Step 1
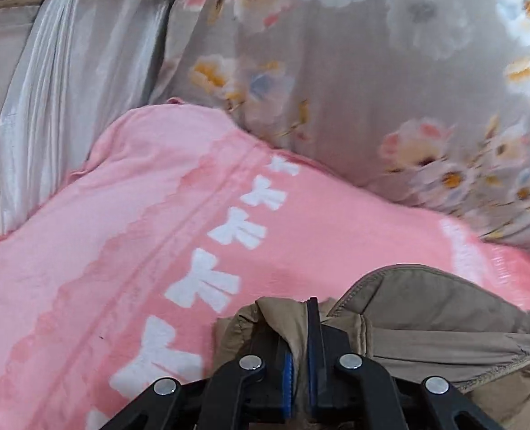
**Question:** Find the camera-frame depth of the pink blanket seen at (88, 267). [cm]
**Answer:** 35.1 cm.

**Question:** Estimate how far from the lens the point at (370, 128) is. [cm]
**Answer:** 65.8 cm.

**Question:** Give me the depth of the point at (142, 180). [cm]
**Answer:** 54.9 cm.

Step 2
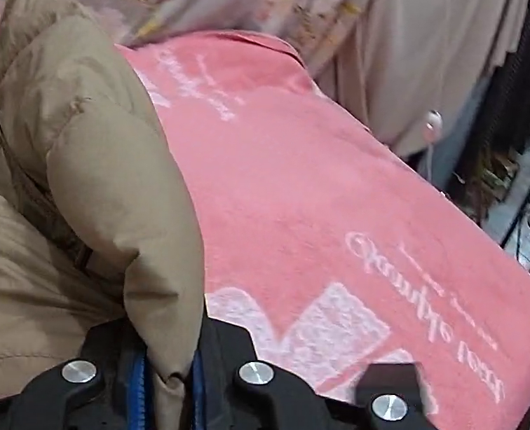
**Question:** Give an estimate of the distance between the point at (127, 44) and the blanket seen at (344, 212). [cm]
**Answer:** 57.8 cm.

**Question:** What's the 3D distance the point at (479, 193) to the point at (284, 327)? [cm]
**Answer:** 216.1 cm.

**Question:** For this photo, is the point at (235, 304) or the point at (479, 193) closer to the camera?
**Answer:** The point at (235, 304).

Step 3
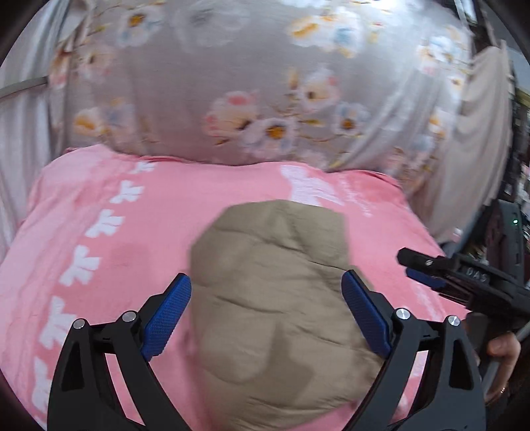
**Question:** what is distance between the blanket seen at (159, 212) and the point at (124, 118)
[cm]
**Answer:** 40.6 cm.

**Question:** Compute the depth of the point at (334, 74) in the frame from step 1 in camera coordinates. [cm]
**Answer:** 60.8 cm.

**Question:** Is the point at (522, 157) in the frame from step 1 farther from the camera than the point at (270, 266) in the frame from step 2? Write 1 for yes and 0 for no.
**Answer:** 1

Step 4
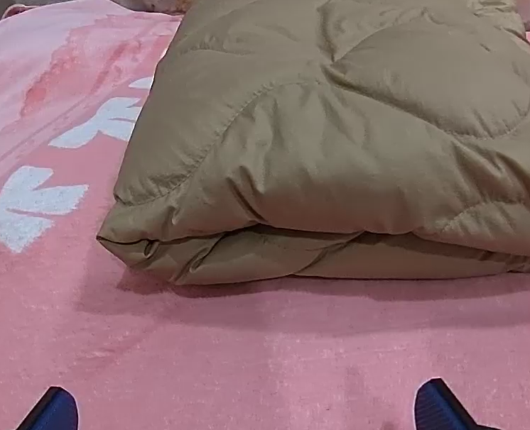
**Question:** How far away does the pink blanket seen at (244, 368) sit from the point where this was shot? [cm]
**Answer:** 16.2 cm.

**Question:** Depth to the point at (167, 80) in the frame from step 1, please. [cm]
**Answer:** 65.3 cm.

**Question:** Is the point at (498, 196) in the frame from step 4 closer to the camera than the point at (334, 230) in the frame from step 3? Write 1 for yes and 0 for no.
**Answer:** 1

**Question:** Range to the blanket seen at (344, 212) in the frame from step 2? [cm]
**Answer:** 61.6 cm.

